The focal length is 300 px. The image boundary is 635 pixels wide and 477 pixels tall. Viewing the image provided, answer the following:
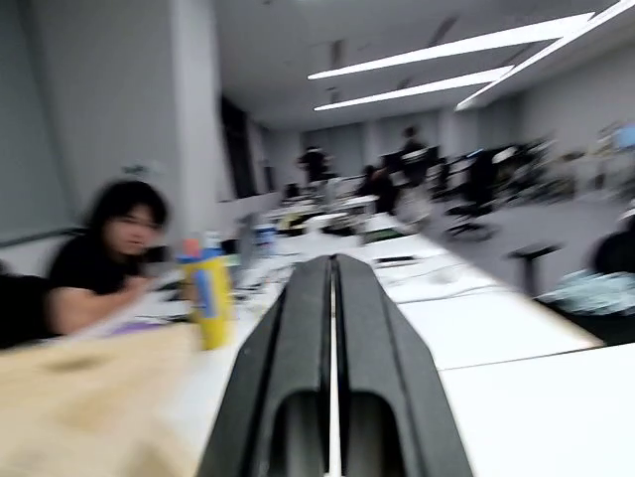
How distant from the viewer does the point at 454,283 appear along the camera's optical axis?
0.829 meters

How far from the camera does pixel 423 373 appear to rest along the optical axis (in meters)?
0.059

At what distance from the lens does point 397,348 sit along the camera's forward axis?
6.2 centimetres

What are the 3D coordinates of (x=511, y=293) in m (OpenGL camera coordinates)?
(0.456, -0.096, -0.727)

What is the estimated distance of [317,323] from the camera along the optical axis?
0.217ft

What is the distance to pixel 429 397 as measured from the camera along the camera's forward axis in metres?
0.056

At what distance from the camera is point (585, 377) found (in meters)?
0.430

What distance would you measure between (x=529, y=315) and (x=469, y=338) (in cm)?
15.9

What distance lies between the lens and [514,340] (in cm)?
54.2

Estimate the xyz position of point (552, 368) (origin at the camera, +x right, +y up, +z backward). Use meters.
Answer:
(0.350, -0.173, -0.457)

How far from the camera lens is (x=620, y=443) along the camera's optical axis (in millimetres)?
320

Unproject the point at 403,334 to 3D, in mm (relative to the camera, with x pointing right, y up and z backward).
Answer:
(17, -17, -64)

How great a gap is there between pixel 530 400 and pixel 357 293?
1.520ft

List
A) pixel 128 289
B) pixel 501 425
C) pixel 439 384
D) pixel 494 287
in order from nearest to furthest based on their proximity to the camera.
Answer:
1. pixel 439 384
2. pixel 501 425
3. pixel 494 287
4. pixel 128 289

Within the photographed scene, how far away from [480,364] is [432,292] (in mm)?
305

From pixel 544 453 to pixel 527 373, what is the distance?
0.491 ft

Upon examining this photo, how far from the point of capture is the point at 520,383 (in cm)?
43.6

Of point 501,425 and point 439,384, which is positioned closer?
point 439,384

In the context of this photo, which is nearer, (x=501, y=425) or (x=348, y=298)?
(x=348, y=298)

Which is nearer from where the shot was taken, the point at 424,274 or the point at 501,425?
the point at 501,425

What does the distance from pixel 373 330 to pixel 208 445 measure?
0.037 m

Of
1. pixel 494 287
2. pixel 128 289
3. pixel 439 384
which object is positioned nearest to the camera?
pixel 439 384
